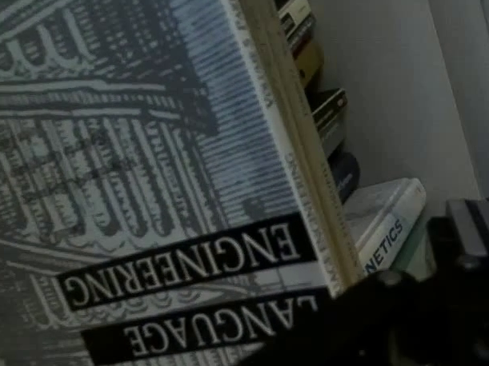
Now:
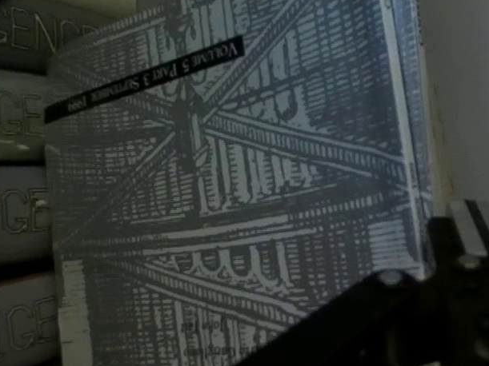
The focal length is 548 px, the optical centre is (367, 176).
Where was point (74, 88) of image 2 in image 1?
out of view
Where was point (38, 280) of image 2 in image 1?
out of view
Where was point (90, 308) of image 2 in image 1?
out of view
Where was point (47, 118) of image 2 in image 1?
out of view
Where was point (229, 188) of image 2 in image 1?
out of view
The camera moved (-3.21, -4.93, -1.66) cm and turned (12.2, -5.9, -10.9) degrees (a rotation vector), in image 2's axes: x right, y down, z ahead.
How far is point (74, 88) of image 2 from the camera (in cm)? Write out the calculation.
Match in image 1: out of view, so can't triangulate
Estimated depth ≈ 24.1 cm
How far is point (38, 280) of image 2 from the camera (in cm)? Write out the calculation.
Match in image 1: out of view, so can't triangulate
Estimated depth ≈ 24.2 cm
